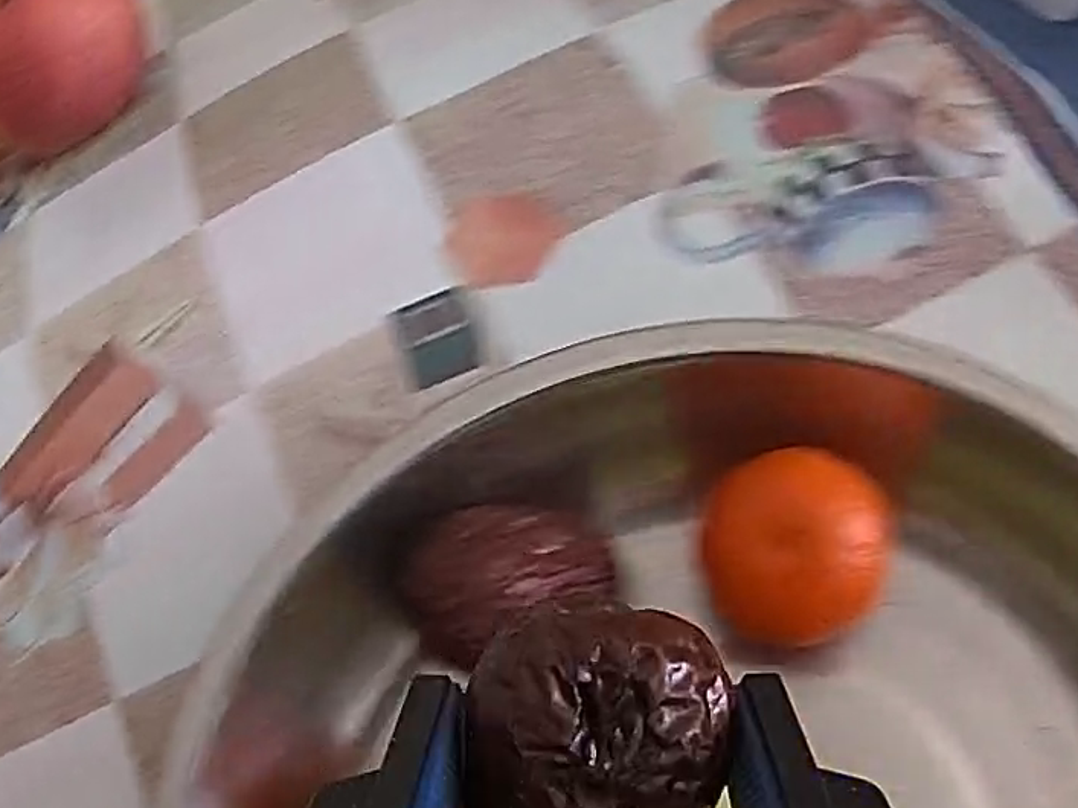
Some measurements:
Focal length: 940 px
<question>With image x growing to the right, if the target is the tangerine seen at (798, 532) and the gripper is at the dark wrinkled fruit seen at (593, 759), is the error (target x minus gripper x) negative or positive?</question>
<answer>positive</answer>
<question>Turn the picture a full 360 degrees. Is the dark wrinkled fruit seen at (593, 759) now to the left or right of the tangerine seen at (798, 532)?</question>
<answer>left</answer>
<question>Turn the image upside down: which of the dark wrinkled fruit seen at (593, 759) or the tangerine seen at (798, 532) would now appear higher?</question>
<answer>the dark wrinkled fruit</answer>
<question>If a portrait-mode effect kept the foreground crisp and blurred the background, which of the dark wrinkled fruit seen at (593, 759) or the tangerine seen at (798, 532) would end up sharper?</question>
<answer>the dark wrinkled fruit</answer>
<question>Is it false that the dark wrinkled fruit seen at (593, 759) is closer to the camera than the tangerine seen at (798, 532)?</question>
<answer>no</answer>
